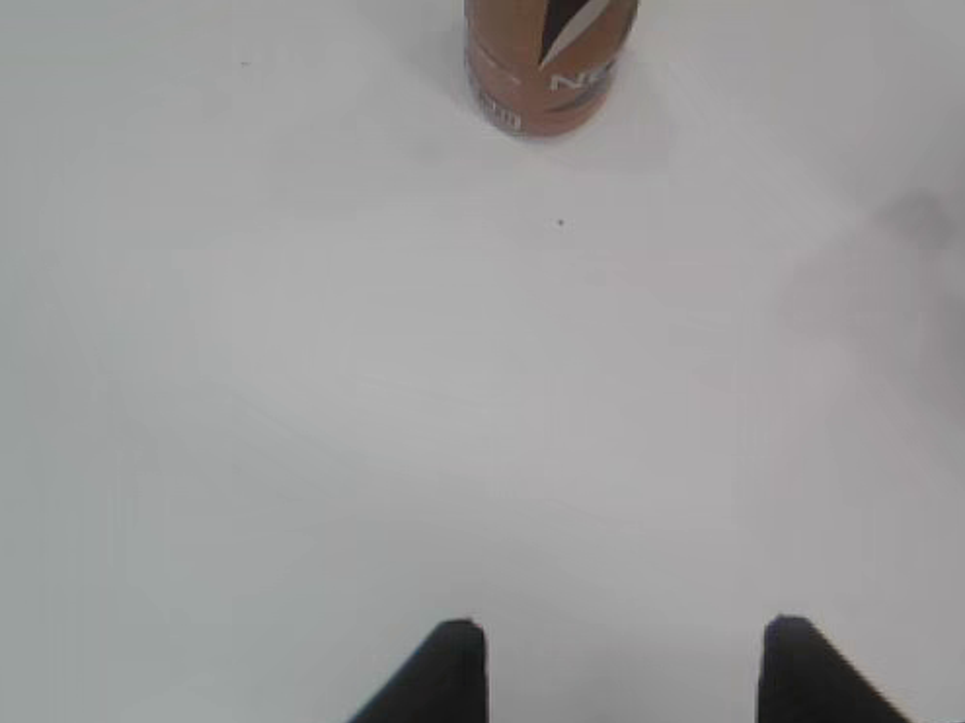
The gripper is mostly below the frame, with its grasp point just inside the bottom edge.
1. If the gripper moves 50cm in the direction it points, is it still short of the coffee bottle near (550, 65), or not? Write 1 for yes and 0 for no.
0
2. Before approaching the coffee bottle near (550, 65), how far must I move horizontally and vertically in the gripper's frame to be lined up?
22mm left; 73mm up
